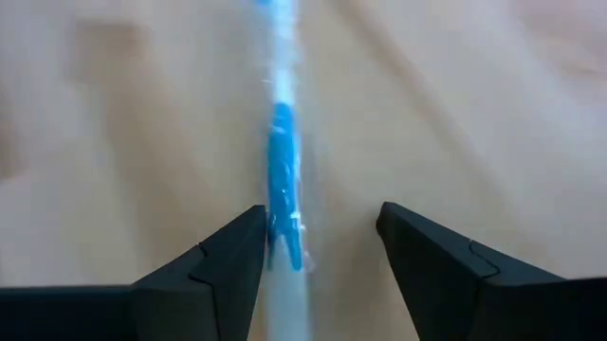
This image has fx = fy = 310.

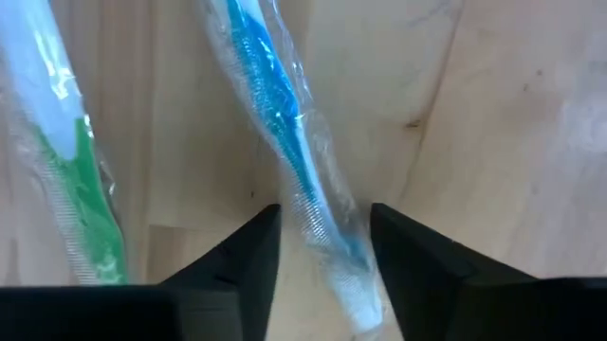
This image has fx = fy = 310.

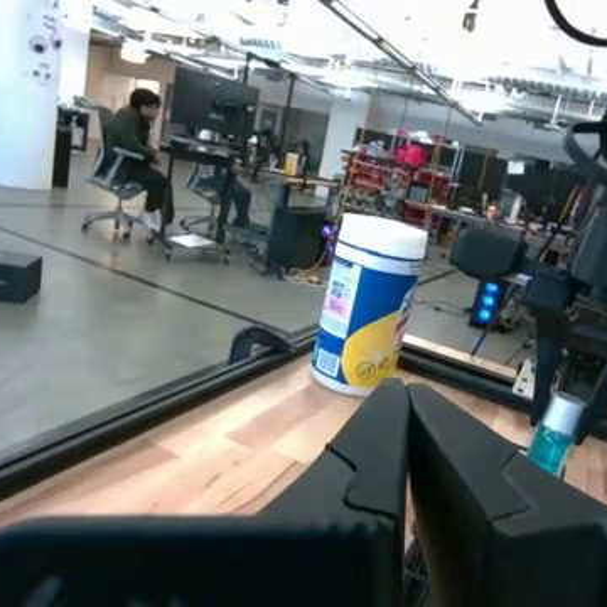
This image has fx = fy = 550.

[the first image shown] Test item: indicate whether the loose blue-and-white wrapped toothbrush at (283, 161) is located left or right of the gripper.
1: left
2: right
1
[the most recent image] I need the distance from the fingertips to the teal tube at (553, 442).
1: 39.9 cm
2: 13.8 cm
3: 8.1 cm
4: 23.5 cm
4
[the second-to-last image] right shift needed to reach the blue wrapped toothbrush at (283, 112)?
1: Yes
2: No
2
